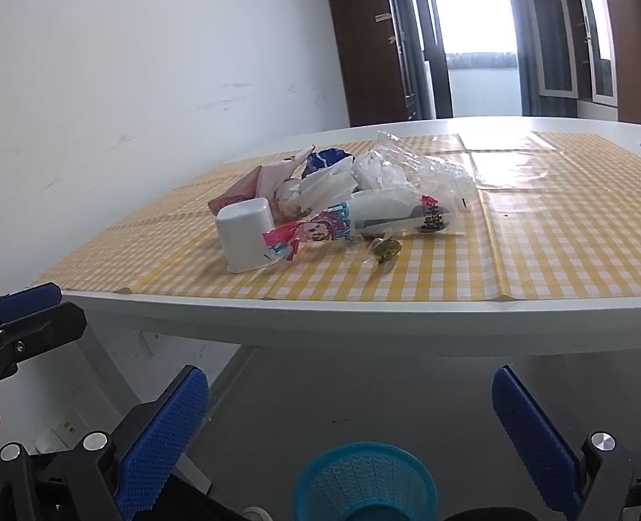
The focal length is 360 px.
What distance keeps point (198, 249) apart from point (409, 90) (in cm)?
252.3

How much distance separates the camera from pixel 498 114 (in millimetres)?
3145

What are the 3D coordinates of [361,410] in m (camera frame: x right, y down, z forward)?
(0.123, 0.464, 1.026)

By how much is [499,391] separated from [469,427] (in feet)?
3.12

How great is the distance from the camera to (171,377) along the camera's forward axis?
0.98 metres

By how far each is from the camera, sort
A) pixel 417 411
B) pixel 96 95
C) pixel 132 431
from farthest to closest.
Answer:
pixel 417 411 > pixel 96 95 > pixel 132 431

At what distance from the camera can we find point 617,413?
2.279 feet

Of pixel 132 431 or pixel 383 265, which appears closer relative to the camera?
pixel 132 431

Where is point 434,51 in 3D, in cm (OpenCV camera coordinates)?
(109.5, -210.8, 297.0)

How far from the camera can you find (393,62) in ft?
7.34

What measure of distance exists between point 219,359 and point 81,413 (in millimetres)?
592

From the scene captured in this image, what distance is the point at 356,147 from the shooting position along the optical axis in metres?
0.89

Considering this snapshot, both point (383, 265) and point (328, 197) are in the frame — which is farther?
point (328, 197)

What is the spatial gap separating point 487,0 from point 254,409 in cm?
393.5

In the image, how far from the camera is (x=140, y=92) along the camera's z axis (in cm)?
86.1

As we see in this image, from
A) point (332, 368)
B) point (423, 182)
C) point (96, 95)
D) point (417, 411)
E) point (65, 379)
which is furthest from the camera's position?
point (332, 368)

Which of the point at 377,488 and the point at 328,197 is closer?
the point at 328,197

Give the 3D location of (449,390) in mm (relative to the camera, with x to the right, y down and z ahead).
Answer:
(401, 408, 1006)

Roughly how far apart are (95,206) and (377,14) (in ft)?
7.58

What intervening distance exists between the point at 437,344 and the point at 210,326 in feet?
0.70

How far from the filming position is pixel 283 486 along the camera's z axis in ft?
2.71

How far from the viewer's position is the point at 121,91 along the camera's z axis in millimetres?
797

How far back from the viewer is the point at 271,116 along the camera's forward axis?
1545 mm
